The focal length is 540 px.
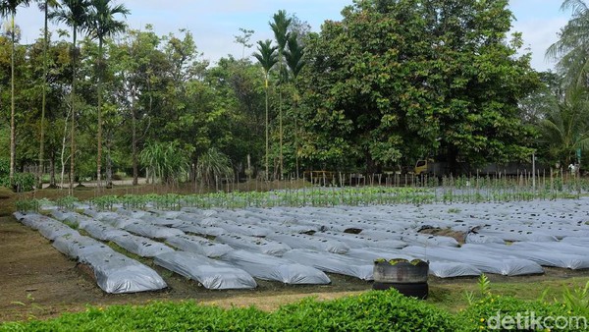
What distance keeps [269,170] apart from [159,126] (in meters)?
7.95

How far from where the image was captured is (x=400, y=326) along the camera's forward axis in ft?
10.7

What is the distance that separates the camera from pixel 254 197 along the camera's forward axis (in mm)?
16328

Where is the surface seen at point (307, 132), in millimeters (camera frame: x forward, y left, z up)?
(25281, -619, 1582)

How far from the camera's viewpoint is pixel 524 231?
9.23 meters

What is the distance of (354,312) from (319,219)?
8.71 metres

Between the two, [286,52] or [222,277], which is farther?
[286,52]

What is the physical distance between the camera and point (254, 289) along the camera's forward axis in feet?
19.7

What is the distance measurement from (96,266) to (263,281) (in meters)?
1.95

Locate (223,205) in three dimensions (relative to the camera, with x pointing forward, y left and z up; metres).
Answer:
(15.36, 2.02, -1.13)

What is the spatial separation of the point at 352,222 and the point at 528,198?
8672 mm

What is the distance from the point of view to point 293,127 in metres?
26.5

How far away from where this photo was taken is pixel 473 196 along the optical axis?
17.4 m

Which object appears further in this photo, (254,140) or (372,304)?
(254,140)

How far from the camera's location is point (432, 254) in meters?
7.40

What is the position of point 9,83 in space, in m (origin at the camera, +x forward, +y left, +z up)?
(22.55, 11.88, 3.46)

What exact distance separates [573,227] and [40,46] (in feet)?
68.7

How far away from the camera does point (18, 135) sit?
23.3 m

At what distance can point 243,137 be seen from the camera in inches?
1139

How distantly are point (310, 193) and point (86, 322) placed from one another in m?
14.5

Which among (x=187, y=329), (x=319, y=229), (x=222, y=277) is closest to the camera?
(x=187, y=329)

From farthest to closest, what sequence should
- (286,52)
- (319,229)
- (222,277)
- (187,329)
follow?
(286,52) > (319,229) > (222,277) > (187,329)
